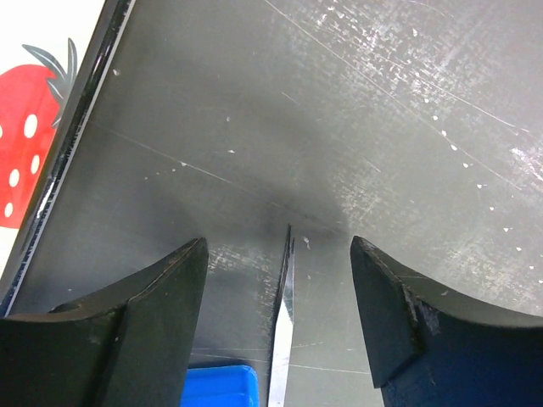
| z offset the spot at pixel column 517, row 140 from the spot at pixel column 190, row 316 | 0.028m |
| z offset the spot at pixel column 470, row 259 from the spot at pixel column 81, row 48 | 0.051m |
| d(the spot at pixel column 190, row 316, the spot at pixel column 155, row 241) | 0.044m |
| the spot at pixel column 287, row 232 depth (from camera) | 0.154m |
| the spot at pixel column 155, row 241 camera range | 0.149m |
| 3D distance between the spot at pixel column 517, row 140 and the spot at pixel column 470, row 259 | 0.061m |
